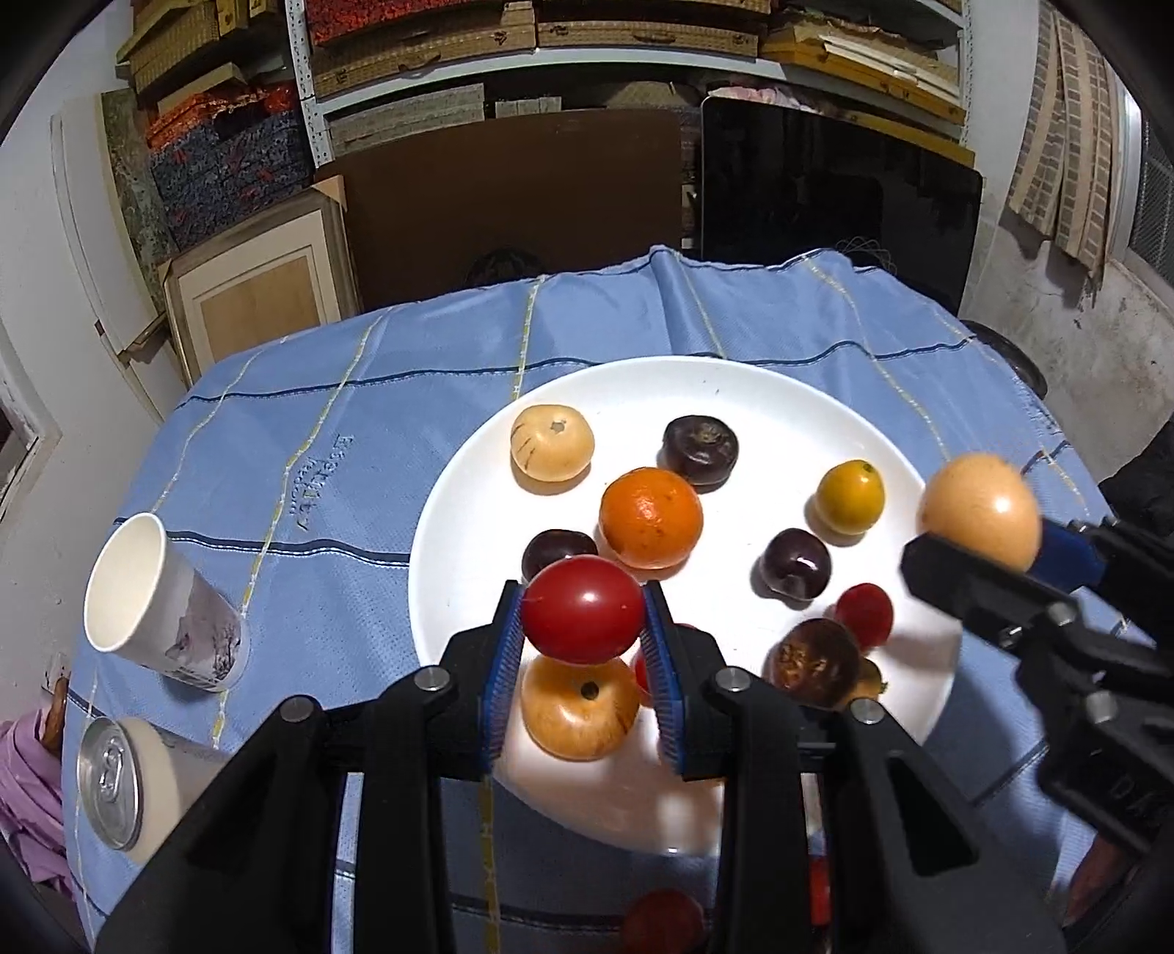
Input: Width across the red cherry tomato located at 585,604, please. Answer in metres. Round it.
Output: 0.03 meters
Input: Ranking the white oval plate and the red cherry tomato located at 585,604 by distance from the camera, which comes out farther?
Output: the white oval plate
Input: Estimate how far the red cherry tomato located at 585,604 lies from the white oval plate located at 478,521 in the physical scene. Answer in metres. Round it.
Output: 0.12 meters
